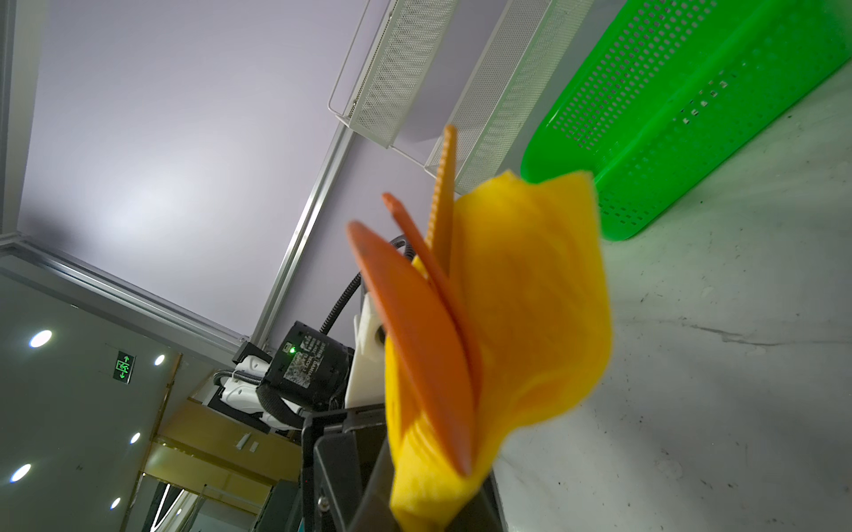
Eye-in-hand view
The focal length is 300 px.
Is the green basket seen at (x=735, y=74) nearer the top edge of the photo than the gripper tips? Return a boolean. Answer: True.
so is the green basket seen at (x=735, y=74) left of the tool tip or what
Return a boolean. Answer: False
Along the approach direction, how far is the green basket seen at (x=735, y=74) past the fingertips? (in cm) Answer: Looks like 19.0 cm.
